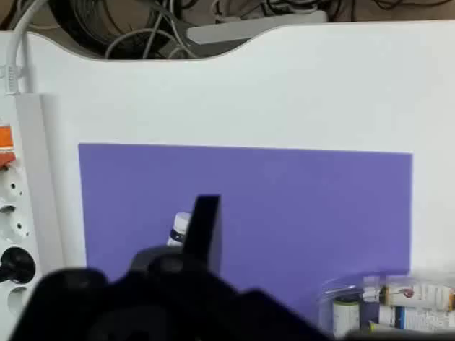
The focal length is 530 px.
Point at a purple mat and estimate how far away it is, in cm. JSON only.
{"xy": [308, 199], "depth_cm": 49.5}
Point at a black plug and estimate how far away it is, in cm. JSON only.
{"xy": [18, 266], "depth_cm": 53.2}
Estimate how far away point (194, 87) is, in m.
0.502
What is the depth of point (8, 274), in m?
0.533
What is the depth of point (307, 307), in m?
0.512
